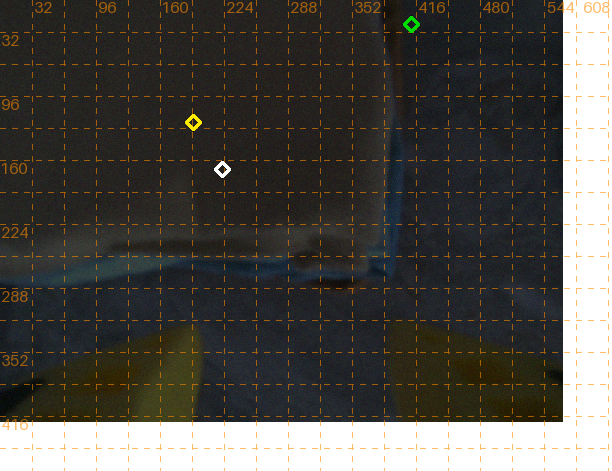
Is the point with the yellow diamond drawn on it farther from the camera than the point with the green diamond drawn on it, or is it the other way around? point with the green diamond drawn on it
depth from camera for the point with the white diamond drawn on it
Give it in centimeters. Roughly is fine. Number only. 14
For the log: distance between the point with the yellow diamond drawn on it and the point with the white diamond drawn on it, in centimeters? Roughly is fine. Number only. 3
